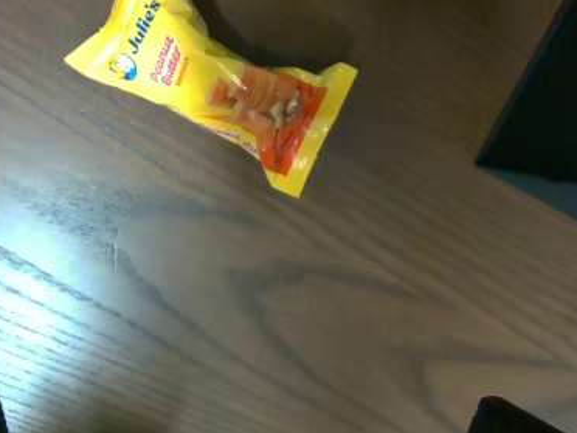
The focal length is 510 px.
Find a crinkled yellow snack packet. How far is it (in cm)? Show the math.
Location: (152, 55)
Endpoints: (110, 16), (326, 134)
Apparent size = sqrt((326 - 110)^2 + (134 - 16)^2) = 246 px
True size: about 10.9 cm
Distance from the camera = focal length * true size / apparent size = 510 * 10.9 / 246 = 22.6 cm
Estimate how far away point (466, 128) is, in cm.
26.8
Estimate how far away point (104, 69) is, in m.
0.228
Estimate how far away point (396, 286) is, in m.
0.284
